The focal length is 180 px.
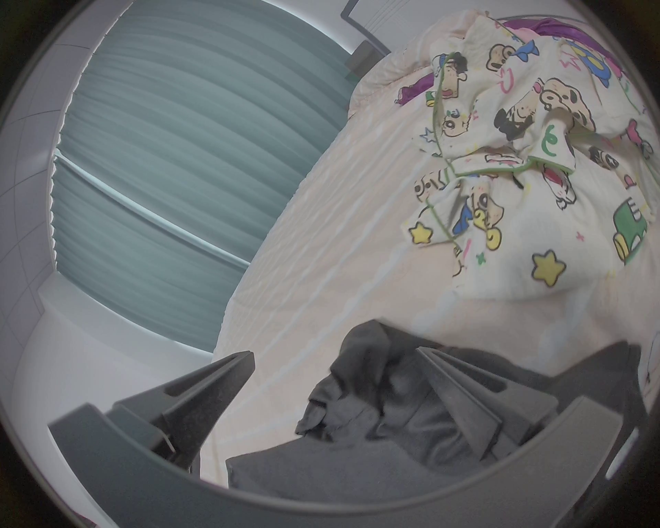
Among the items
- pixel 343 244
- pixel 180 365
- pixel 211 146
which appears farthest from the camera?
pixel 180 365

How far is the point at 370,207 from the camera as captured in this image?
0.271 metres

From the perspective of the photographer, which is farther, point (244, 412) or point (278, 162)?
point (278, 162)

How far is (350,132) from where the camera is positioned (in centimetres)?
59.9

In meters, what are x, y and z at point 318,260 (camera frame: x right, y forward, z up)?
(-0.022, 0.335, 0.007)

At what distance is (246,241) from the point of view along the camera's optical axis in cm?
136.1

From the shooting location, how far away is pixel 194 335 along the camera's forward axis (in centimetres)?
168.5

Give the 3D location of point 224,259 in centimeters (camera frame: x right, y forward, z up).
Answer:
(-88.9, 137.8, 4.5)

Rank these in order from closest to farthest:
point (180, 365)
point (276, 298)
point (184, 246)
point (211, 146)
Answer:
point (276, 298)
point (211, 146)
point (184, 246)
point (180, 365)

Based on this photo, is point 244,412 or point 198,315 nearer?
point 244,412

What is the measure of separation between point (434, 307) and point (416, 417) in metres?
0.082

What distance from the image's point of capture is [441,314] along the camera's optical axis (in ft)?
0.400

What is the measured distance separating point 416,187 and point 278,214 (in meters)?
1.291

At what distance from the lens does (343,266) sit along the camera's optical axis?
25.8 cm

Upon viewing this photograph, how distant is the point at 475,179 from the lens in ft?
0.308

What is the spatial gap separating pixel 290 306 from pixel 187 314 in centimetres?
190.4

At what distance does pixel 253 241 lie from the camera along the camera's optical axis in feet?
4.504

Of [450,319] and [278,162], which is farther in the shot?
[278,162]

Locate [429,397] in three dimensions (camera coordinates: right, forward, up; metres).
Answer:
(0.061, 0.085, -0.082)

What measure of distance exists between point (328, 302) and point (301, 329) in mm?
71

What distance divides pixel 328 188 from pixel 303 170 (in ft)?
2.848

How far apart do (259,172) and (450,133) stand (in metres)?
1.280

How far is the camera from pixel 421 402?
8.6cm
